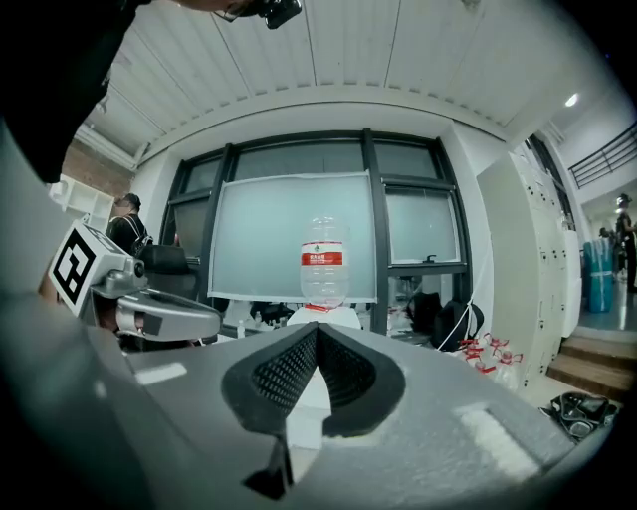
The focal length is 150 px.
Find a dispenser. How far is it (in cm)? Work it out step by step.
Pixel: (325, 316)
Edges: (294, 314), (359, 318)
Span in pixels = √((359 − 294)² + (318 − 314)²) = 65 px
Real span ≈ 27.5 cm
Depth = focal length × real span ÷ span in pixels = 150 × 27.5 ÷ 65 = 63.5 cm
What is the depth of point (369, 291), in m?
1.203
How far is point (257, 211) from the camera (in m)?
1.391
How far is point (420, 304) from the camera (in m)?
1.276
